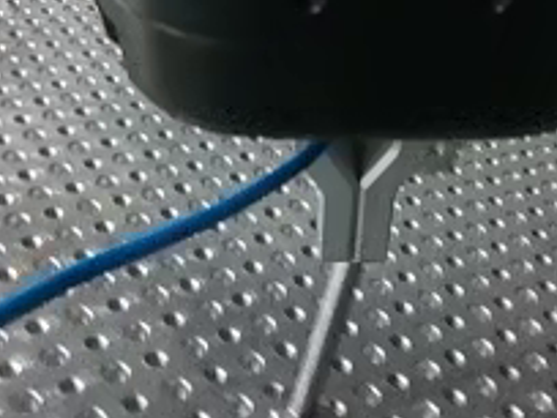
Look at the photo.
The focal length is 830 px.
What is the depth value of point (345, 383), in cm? About 28 cm from the camera.
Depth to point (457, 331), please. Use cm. 31 cm.
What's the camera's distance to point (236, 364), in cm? About 27 cm from the camera.
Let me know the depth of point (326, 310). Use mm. 231 mm.
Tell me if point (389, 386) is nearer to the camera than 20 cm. No.
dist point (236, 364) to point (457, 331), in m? Looks like 0.09 m.
